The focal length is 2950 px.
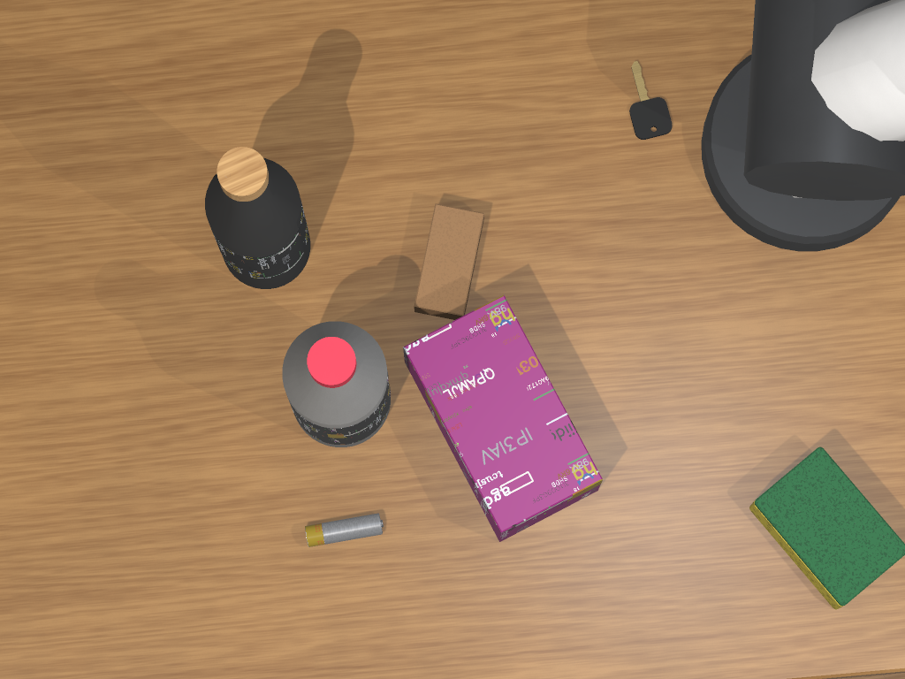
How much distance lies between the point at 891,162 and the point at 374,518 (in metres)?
0.422

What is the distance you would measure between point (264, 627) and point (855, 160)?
0.503m

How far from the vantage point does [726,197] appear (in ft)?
6.435

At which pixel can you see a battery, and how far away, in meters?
(344,530), 1.944 meters

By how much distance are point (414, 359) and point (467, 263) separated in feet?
0.295

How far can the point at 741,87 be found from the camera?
1971 mm

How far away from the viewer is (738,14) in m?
2.015

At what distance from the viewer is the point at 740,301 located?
198.3 cm

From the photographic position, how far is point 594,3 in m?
2.017

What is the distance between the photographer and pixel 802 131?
1783mm

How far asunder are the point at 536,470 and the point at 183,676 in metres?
0.273

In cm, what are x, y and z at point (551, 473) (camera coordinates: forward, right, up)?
(189.8, 6.4, -8.6)

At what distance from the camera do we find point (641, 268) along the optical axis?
6.519 feet

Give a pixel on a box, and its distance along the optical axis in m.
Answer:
(449, 262), 1.964 m

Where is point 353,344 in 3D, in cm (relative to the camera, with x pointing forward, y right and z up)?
(184.1, -6.1, -0.3)

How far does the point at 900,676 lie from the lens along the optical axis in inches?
104.92

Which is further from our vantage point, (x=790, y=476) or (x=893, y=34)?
(x=790, y=476)
